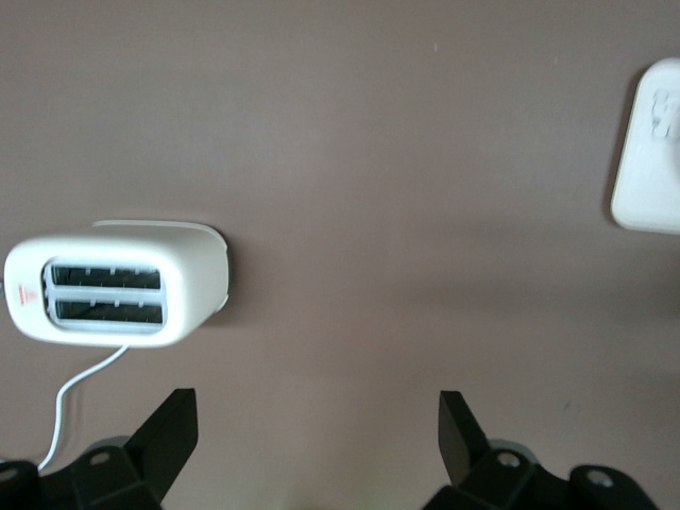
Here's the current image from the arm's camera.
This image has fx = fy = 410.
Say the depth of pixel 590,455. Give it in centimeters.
66.2
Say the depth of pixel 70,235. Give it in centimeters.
48.6
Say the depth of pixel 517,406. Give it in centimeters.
65.0
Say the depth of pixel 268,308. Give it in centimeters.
63.6
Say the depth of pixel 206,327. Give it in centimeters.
64.6
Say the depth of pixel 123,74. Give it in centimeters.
57.7
